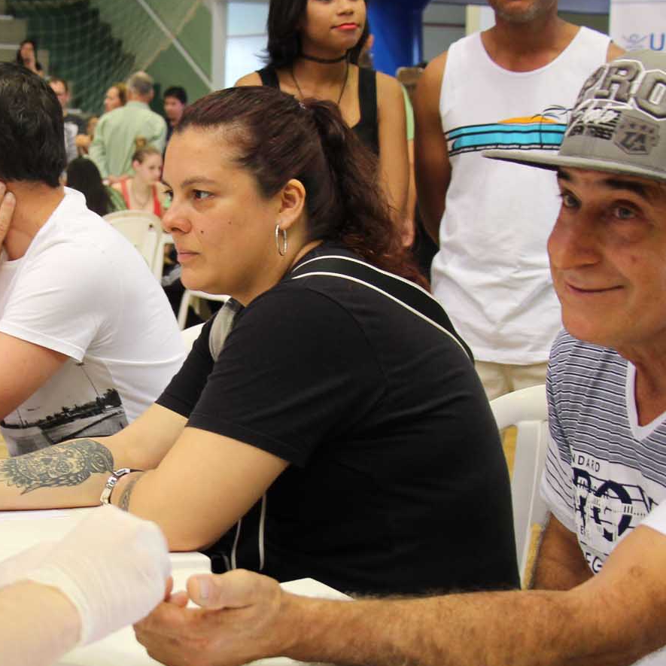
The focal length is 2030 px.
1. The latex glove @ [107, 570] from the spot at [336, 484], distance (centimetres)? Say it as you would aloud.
Fifty-six centimetres
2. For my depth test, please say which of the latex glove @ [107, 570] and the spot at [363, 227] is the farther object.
The spot at [363, 227]
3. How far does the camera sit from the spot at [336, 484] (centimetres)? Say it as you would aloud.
Two hundred one centimetres
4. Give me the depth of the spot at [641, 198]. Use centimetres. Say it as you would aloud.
One hundred seventy-seven centimetres
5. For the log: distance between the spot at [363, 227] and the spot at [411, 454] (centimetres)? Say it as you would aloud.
Thirty-five centimetres
